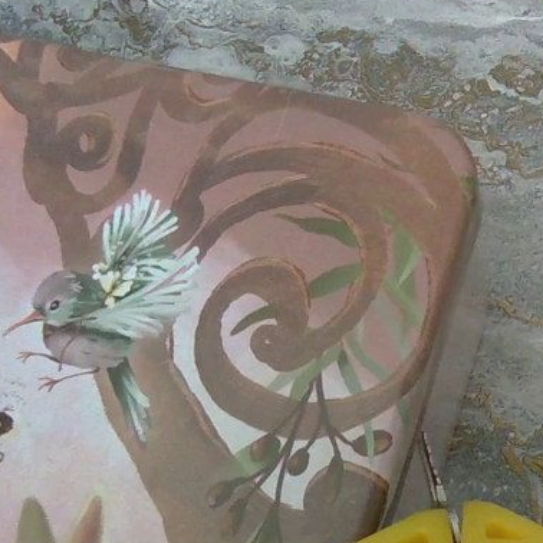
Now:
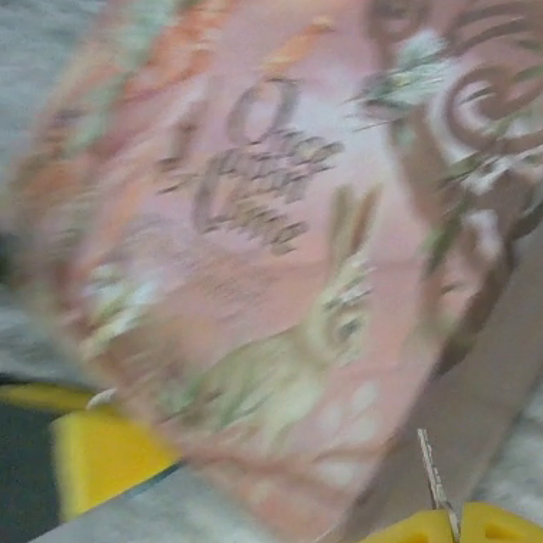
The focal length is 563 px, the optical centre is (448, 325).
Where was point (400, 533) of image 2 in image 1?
on the gripper
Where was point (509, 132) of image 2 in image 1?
moved
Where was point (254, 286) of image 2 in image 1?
out of view
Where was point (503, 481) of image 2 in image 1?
out of view
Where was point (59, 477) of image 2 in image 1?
out of view
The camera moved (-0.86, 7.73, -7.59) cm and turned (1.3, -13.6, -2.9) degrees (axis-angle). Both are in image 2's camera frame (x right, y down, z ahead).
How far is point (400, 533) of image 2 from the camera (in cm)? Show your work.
Same point in image 1: it moves with the camera, so can't triangulate
Estimated depth ≈ 8.2 cm
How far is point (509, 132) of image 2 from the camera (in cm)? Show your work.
Same point in image 1: it moved, so can't triangulate
Estimated depth ≈ 15.8 cm
